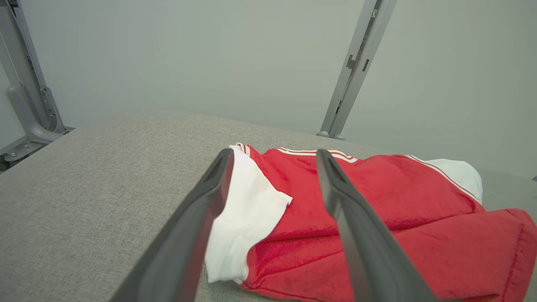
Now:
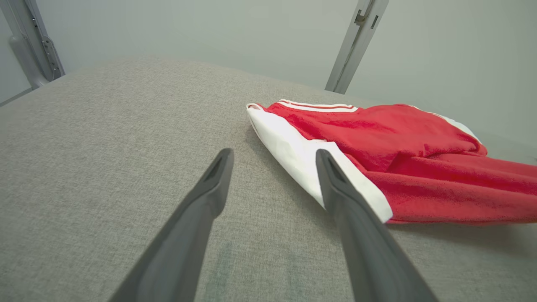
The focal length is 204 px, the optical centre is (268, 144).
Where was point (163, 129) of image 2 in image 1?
[158, 211]
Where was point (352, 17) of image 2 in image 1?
[344, 62]
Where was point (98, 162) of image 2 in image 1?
[88, 261]
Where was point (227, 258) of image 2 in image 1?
out of view
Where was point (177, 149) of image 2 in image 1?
hidden
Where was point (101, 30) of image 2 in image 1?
[100, 78]
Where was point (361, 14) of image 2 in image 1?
[353, 59]
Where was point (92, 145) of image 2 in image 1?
[81, 239]
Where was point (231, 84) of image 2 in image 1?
[229, 143]
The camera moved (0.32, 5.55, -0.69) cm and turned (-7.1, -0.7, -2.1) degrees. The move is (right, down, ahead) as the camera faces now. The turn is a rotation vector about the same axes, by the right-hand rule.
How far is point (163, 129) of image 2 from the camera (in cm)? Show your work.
In image 1: (158, 211)
Lens distortion: small
With the camera's turn undone = (158, 211) rotated by (7.1, 0.7, 2.1) degrees = (163, 180)
Shift in y = 180 - 129 = 51 px
Pixels from centre = 180 - 144 = 36 px
Depth = (focal length * move down - pixels from centre * move ahead) / shift = (204 * 5.55 - 36 * (-0.69)) / 51 = (1132.2 - (-24.84)) / 51 = 1157.04 / 51 = 22.7 cm
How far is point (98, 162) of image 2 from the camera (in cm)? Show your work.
In image 1: (88, 261)
Lens distortion: too large to triangulate
Depth: about 17.9 cm
